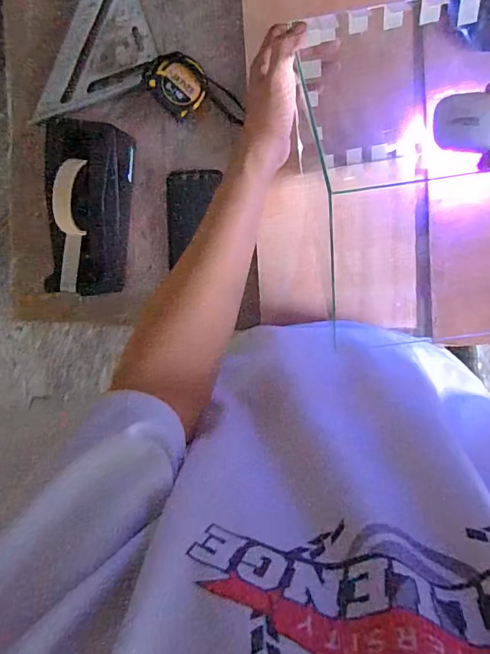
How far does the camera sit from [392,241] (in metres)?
0.555

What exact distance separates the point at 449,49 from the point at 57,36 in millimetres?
480

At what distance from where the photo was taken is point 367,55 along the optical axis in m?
0.480

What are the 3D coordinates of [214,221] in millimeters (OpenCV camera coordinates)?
(-28, -96, 397)

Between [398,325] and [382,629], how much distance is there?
0.412m

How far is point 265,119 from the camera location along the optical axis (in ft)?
1.261

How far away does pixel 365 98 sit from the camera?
501mm

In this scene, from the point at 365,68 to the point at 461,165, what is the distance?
0.531 feet

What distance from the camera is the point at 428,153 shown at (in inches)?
20.56

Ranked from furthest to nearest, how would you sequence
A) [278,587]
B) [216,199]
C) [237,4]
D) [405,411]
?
[237,4], [216,199], [405,411], [278,587]

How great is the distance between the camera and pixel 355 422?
33.1 centimetres

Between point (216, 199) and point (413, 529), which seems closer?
point (413, 529)

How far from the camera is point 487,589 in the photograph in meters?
0.220

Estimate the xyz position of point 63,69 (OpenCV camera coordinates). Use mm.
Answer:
(-229, -326, 532)

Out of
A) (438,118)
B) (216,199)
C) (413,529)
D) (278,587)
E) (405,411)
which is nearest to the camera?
(278,587)

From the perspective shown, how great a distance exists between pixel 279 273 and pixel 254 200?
0.184 metres

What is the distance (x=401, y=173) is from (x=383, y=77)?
0.375 ft

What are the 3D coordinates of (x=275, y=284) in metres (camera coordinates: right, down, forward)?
(0.041, -0.058, 0.582)

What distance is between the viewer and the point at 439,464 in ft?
0.940

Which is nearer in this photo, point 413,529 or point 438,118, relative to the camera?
point 413,529

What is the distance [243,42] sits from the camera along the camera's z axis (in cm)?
50.8

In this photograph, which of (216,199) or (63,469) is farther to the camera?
(216,199)

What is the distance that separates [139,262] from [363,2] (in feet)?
1.378
